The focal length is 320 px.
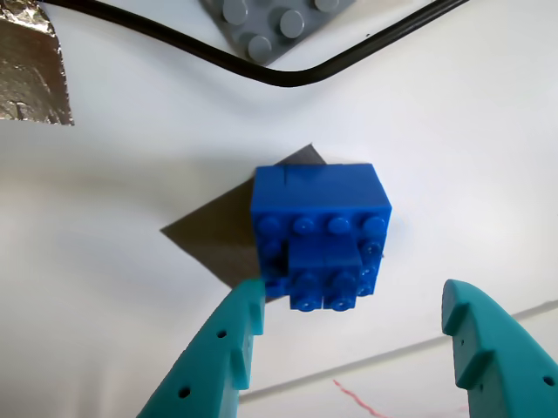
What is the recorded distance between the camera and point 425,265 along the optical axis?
0.109 m

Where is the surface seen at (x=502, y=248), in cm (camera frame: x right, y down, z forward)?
(7.4, 0.6, 10.5)

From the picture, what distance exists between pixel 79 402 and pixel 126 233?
0.446 ft

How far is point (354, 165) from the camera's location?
8.3 centimetres

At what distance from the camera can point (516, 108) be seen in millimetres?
77

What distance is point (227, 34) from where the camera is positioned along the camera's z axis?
64 millimetres

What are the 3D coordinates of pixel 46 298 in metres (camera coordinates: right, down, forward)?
(-0.079, 0.024, 0.117)

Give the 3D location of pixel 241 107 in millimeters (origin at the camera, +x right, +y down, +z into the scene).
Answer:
(-6, -28, 75)

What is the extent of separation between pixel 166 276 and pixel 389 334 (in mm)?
90

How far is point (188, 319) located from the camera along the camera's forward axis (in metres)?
0.125

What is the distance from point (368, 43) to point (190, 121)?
0.134 ft

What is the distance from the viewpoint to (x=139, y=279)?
110 millimetres

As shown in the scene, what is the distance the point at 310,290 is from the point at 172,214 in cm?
4.8

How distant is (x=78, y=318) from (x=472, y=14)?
0.147 meters

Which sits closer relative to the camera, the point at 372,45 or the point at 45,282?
the point at 372,45

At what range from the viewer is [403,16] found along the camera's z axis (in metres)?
0.065

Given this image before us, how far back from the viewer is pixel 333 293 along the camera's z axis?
0.222 feet

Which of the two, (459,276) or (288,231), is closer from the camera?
(288,231)

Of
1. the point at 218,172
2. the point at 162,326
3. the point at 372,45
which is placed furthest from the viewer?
the point at 162,326

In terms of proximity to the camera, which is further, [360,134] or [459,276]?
[459,276]

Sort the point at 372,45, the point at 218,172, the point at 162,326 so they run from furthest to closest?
the point at 162,326 → the point at 218,172 → the point at 372,45

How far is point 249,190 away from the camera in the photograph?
8.9 cm
